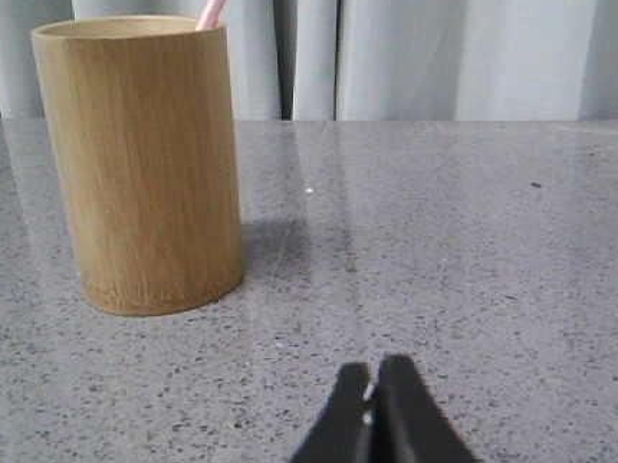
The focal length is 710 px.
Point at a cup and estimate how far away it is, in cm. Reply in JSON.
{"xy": [135, 85], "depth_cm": 29.1}
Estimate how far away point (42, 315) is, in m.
0.33
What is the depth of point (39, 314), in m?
0.33
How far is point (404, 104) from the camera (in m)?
0.70
